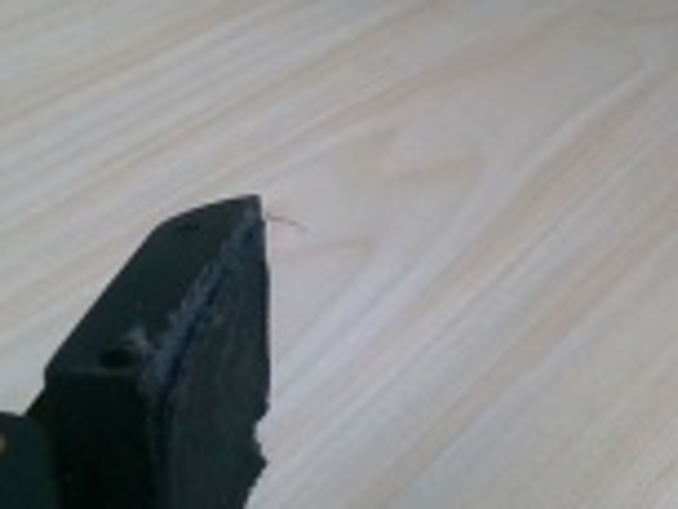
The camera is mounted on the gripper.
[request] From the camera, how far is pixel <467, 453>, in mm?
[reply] 205 mm
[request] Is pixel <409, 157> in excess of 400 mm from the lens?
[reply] No
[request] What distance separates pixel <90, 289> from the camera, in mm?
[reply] 218 mm
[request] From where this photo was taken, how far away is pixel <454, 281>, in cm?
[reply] 23.1 cm
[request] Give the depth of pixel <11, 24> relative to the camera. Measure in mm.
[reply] 264 mm
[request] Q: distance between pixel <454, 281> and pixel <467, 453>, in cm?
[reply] 4.4 cm
